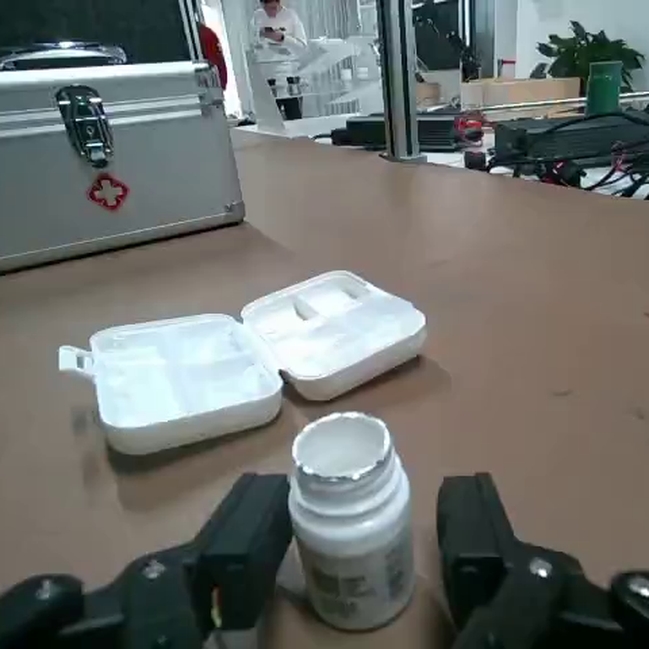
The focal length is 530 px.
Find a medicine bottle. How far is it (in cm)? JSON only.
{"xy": [349, 546], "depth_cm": 12.9}
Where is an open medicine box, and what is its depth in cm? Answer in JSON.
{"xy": [246, 358], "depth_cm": 26.4}
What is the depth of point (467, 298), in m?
0.348
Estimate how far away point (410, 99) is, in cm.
79.8
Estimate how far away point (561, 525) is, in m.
0.175
